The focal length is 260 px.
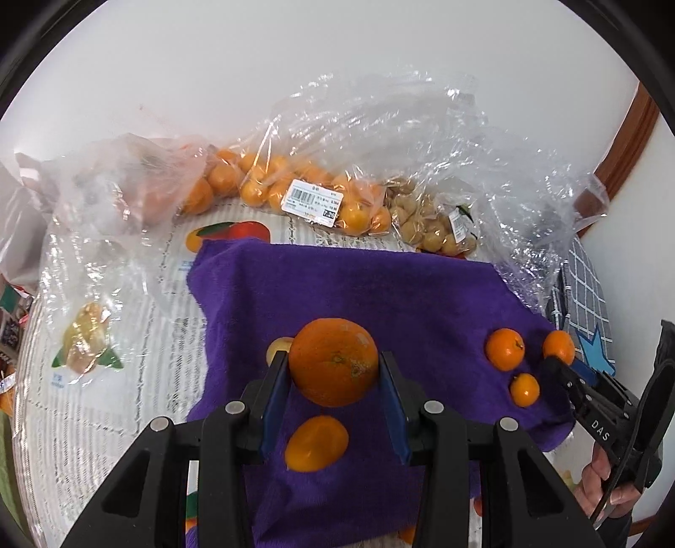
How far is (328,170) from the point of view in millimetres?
261

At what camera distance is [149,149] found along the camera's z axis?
0.554ft

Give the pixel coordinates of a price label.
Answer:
(312,202)

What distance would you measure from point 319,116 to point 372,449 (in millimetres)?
314

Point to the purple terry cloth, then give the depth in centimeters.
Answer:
(371, 295), 22.8 centimeters

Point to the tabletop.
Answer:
[106,413]

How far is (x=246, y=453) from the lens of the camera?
2.42 inches

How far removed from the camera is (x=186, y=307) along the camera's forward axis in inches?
7.36

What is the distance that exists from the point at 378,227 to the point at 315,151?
0.11 metres

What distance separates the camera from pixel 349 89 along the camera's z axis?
0.709ft

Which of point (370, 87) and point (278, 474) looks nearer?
point (278, 474)

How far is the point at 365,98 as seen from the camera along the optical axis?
0.23m

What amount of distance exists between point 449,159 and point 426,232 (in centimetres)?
9.3

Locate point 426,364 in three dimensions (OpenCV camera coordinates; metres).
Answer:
(0.079, 0.062, 0.206)

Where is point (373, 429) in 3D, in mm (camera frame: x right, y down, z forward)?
(28, 99, 167)

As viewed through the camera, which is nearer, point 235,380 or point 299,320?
point 235,380

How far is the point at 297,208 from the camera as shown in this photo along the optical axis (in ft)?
0.83

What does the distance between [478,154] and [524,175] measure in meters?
0.06

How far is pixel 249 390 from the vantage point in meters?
0.09

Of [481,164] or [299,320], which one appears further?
[481,164]
